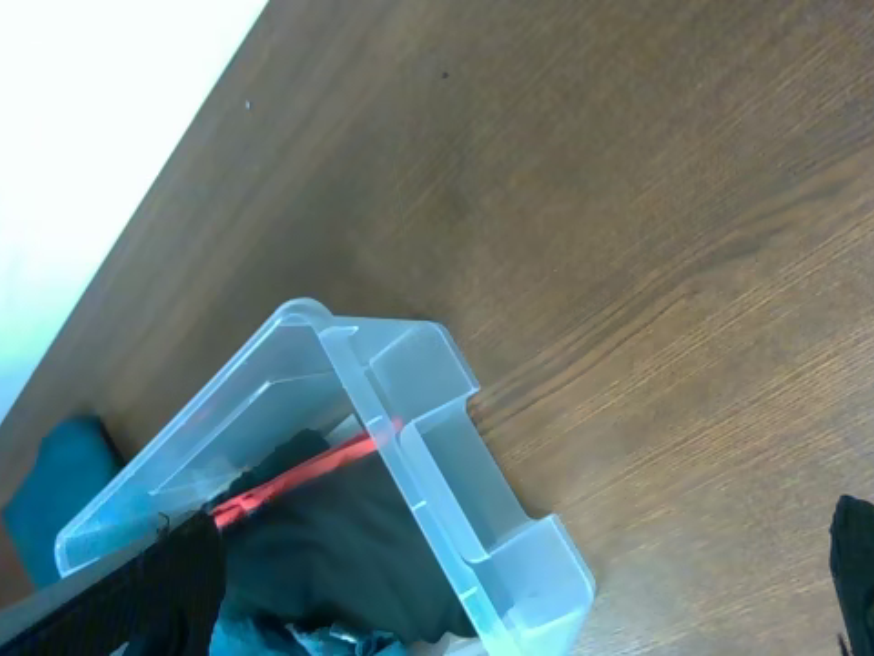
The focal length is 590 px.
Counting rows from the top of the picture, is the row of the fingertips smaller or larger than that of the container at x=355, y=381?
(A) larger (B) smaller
(A)
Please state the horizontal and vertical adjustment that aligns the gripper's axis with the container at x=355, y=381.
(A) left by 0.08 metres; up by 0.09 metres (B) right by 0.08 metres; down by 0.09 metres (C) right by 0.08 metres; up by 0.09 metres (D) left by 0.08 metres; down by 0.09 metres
(D)
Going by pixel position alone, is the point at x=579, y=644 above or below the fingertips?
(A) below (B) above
(A)
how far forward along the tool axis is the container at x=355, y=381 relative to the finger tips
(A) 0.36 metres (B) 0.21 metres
(B)
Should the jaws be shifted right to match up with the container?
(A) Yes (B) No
(B)
